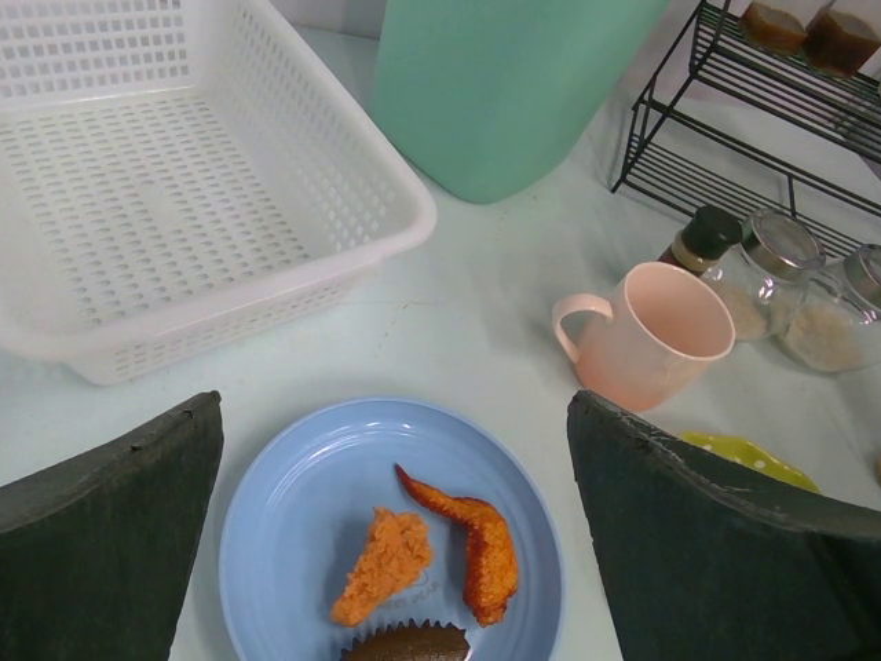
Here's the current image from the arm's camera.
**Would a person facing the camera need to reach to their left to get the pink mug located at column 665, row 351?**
yes

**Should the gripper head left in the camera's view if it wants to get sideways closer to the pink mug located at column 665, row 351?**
no

